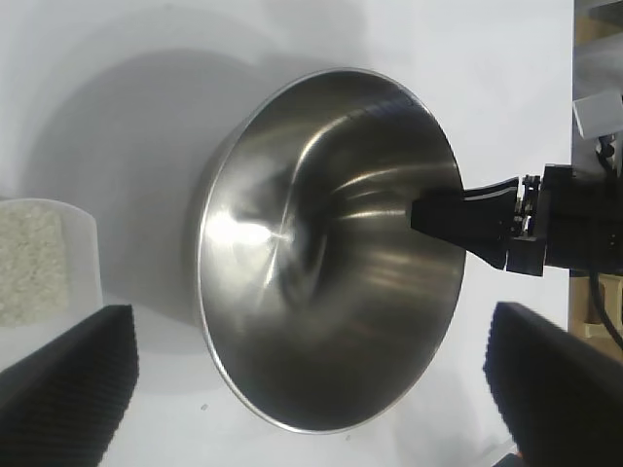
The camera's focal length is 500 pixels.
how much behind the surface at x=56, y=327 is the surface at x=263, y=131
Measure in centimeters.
by 5.8 cm
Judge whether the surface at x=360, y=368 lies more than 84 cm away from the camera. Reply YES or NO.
NO
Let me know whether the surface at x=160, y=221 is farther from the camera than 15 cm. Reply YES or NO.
YES
